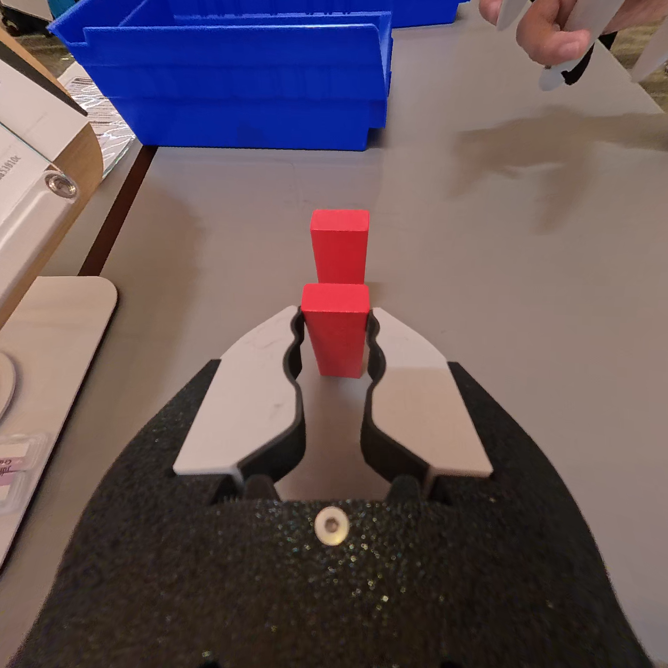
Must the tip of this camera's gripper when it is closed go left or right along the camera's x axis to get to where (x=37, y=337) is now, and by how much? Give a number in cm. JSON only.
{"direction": "left", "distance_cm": 23.3}

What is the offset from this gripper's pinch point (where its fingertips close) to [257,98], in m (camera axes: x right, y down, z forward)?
(-0.074, -0.217, 0.128)

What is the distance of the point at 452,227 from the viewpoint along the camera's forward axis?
25.7 centimetres

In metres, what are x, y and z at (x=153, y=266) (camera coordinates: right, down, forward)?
(-0.163, -0.061, 0.253)

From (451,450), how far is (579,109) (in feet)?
1.543

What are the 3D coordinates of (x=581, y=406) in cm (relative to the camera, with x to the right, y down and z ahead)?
(16.2, 4.8, 18.3)

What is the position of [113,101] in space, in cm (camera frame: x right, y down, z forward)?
(-22.8, -24.0, 28.9)

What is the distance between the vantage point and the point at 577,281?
225 mm

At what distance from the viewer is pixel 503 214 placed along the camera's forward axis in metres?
0.261

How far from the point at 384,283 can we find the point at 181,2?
0.459 m

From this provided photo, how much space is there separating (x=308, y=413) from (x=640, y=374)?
22.7cm

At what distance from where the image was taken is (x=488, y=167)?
0.954ft

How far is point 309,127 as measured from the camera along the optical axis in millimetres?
293

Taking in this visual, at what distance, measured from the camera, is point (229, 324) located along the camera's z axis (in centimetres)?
22.3

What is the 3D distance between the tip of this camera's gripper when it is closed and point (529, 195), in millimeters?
258

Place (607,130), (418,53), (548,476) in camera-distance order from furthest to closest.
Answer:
(418,53), (607,130), (548,476)

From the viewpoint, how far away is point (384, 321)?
113 mm

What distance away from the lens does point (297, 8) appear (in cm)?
35.0

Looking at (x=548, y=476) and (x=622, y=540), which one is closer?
(x=548, y=476)

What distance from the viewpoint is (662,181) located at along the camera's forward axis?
0.269m

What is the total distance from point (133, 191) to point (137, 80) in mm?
99

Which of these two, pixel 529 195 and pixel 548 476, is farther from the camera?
pixel 529 195

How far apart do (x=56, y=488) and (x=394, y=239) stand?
0.303 metres

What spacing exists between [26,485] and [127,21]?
45.4cm

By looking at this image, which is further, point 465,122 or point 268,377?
point 465,122

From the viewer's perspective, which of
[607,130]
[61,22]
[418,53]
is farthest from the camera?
[418,53]

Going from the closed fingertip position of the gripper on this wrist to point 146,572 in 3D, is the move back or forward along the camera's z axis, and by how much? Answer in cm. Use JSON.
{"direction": "back", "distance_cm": 10.0}
